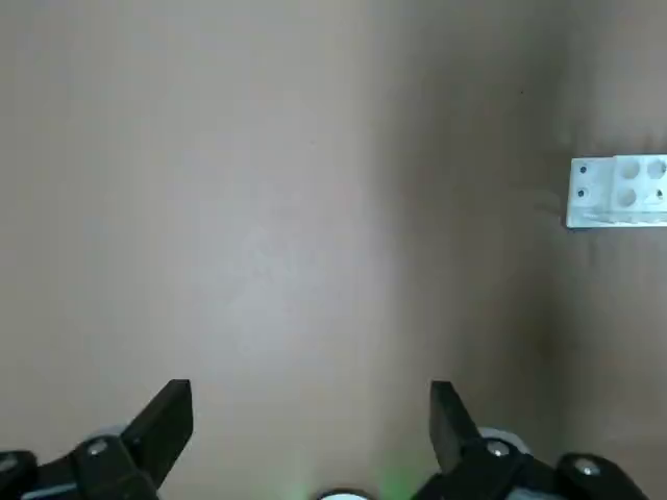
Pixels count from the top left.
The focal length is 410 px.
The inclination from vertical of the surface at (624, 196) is 88 degrees.
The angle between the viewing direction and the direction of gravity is 11 degrees.
